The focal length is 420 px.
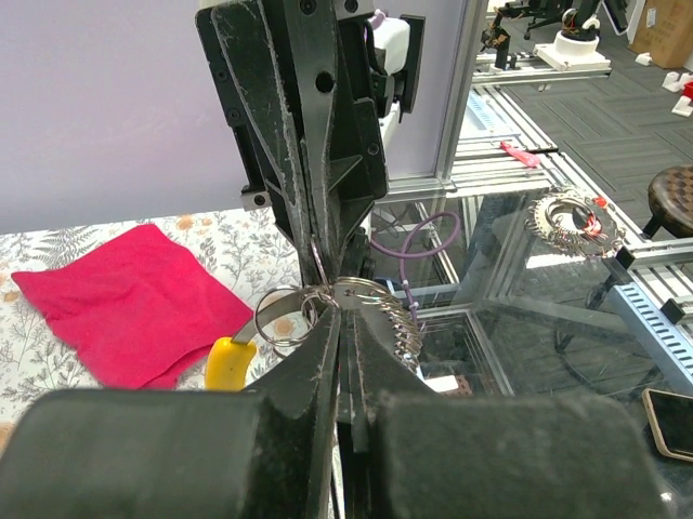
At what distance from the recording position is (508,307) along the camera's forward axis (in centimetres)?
61.6

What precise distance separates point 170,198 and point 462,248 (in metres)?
0.540

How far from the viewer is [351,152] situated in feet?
0.670

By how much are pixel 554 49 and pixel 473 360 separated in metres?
1.059

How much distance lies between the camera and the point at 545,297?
62.9cm

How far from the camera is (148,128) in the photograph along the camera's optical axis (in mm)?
685

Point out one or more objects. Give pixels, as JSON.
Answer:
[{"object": "keyring", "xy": [284, 317]}]

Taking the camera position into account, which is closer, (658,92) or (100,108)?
(100,108)

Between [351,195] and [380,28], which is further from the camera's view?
[380,28]

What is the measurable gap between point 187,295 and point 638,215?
2267 mm

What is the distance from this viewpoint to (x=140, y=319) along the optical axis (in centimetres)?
55.8

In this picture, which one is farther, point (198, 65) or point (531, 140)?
point (531, 140)

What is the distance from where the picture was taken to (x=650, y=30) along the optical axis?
3.494 metres

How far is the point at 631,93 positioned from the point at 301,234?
12.573 feet

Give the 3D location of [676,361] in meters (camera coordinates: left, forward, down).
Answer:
(-0.434, 0.552, 0.129)

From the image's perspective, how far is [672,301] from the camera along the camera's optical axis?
0.596 meters

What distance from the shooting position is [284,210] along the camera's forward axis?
0.681ft

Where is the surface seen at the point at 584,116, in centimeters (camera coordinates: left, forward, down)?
(-159.1, 282.1, -100.9)
